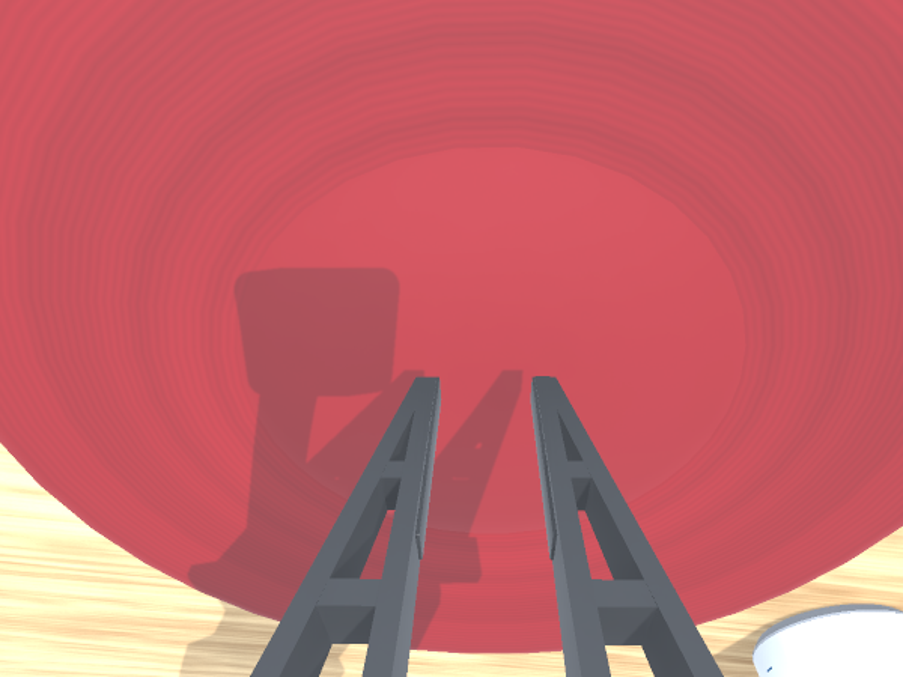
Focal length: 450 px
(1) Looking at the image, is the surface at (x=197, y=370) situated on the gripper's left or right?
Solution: left
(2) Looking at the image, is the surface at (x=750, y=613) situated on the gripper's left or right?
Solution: right
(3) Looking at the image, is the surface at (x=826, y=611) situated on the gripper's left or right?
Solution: right
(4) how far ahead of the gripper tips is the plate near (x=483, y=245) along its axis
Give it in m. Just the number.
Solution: 0.014
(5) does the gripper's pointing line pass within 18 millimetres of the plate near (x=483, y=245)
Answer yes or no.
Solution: No
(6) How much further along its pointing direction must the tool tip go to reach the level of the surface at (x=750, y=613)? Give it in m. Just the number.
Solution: 0.022
